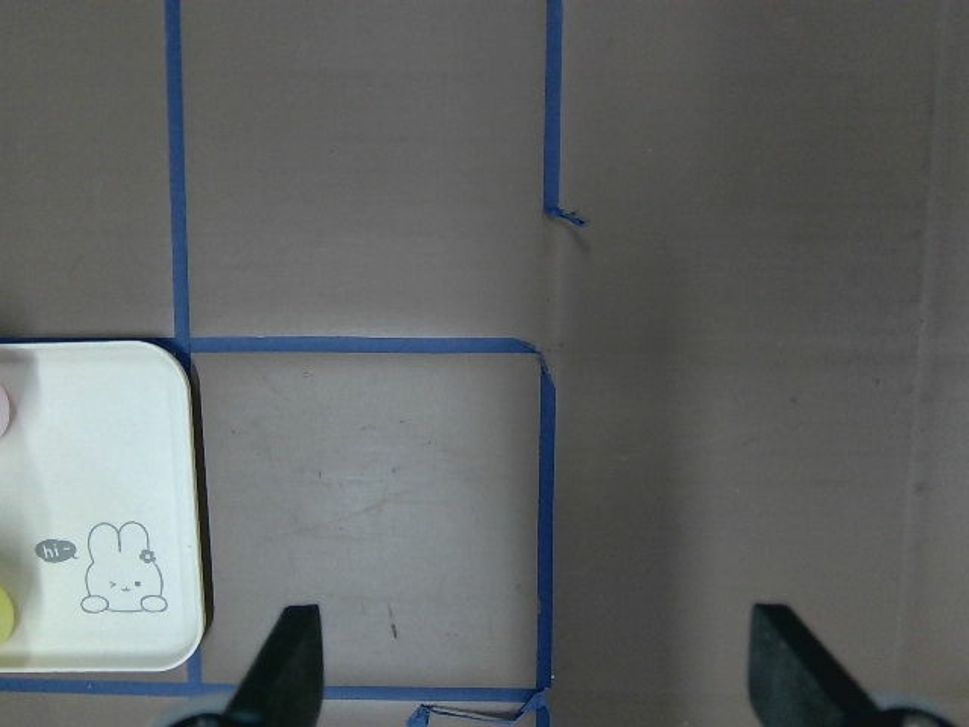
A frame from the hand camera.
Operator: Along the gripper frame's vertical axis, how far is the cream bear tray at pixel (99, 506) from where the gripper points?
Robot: 7.0 centimetres down
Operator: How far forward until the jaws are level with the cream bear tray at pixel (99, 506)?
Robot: around 30.6 centimetres
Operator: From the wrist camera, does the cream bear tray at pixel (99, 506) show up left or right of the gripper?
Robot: left
